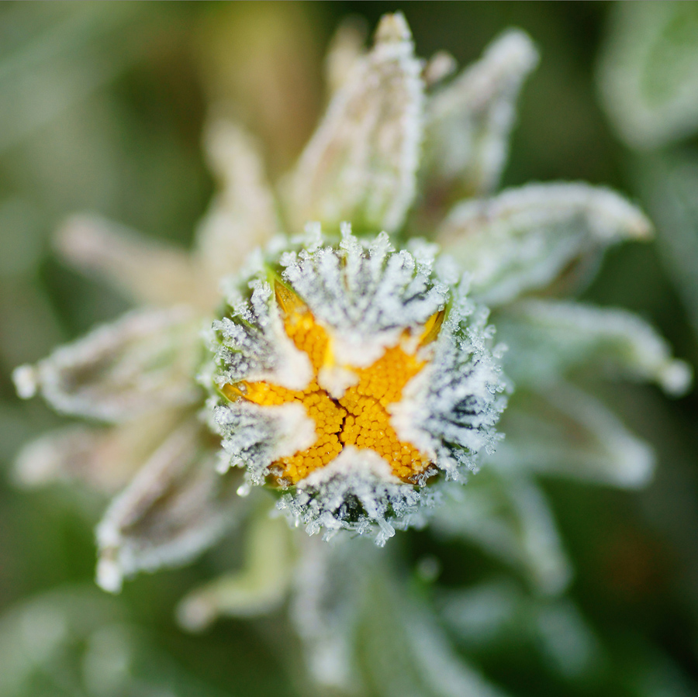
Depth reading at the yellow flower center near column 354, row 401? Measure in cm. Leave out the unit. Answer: 5.1
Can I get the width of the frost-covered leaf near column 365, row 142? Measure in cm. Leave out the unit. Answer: 0.5
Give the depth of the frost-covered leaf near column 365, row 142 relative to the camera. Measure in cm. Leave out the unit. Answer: 6.3
